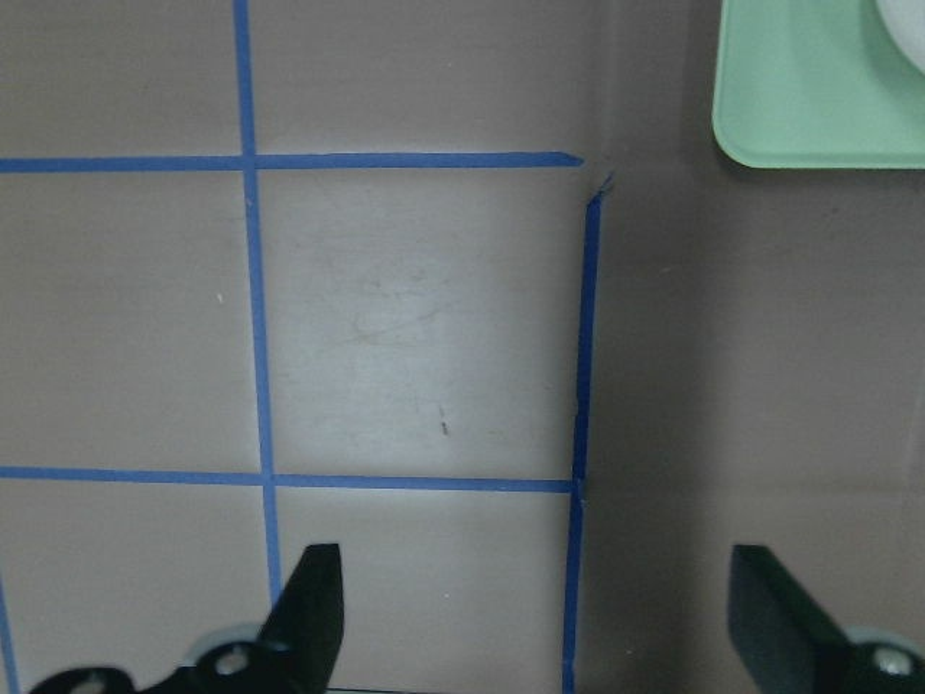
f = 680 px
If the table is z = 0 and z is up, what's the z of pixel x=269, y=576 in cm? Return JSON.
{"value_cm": 0.0}

